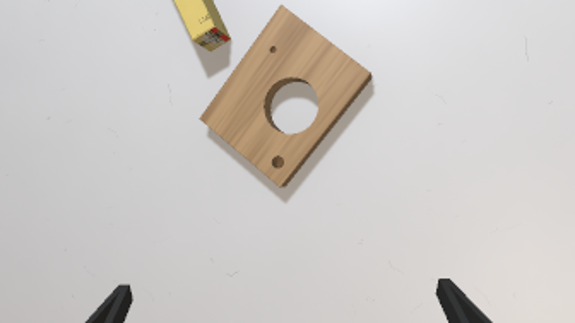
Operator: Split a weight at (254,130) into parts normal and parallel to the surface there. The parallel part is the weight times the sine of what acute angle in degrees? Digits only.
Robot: 0
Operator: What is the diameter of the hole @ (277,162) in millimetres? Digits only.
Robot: 9
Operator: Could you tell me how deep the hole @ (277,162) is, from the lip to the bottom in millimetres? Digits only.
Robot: 11
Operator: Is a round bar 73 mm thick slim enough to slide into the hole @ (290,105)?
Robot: nope
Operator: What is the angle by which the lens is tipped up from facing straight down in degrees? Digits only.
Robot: 14
